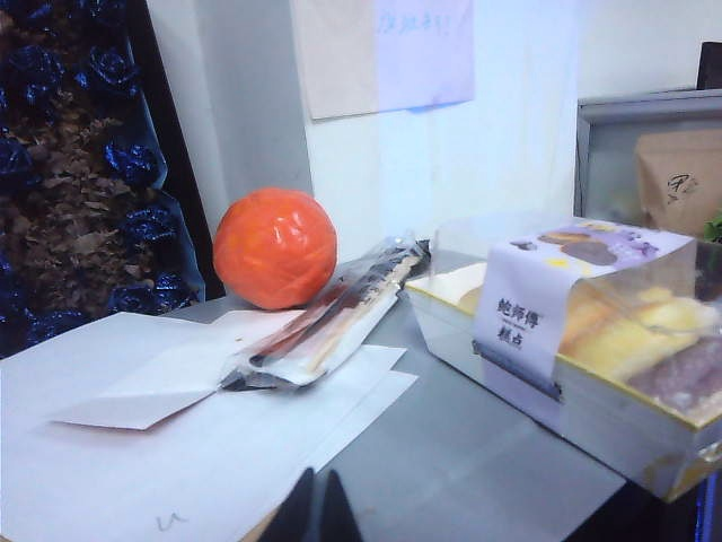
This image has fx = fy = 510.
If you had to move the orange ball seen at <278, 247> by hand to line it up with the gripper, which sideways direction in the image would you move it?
right
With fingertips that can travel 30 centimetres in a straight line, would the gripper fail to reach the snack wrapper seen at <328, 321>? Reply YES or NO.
NO
